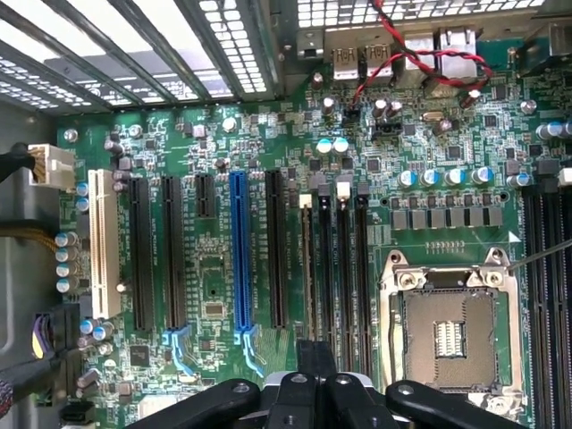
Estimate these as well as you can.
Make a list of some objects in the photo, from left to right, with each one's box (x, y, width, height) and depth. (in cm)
green motherboard: [57, 41, 511, 387], 20.1 cm
cylindrical capacitor: [75, 198, 14, 15], 20.9 cm
cylindrical capacitor: [80, 318, 21, 17], 20.7 cm
white PCI slot: [88, 170, 33, 149], 20.1 cm
cylindrical capacitor: [92, 322, 22, 19], 20.8 cm
cylindrical capacitor: [104, 140, 20, 16], 21.0 cm
black PCIe slot: [129, 178, 25, 153], 20.7 cm
black PCIe slot: [161, 177, 25, 152], 20.7 cm
black RAM slot: [265, 170, 23, 159], 20.0 cm
cylindrical capacitor: [332, 138, 17, 17], 19.8 cm
black PCIe slot: [336, 201, 19, 171], 20.0 cm
black PCIe slot: [355, 196, 17, 181], 19.5 cm
cylindrical capacitor: [372, 99, 16, 19], 19.3 cm
cylindrical capacitor: [397, 170, 19, 19], 19.4 cm
cylindrical capacitor: [419, 169, 21, 18], 19.4 cm
cylindrical capacitor: [444, 168, 22, 18], 19.3 cm
cylindrical capacitor: [459, 89, 22, 20], 19.1 cm
cylindrical capacitor: [471, 166, 23, 19], 19.1 cm
cylindrical capacitor: [507, 172, 24, 17], 19.0 cm
cylindrical capacitor: [536, 122, 27, 18], 18.9 cm

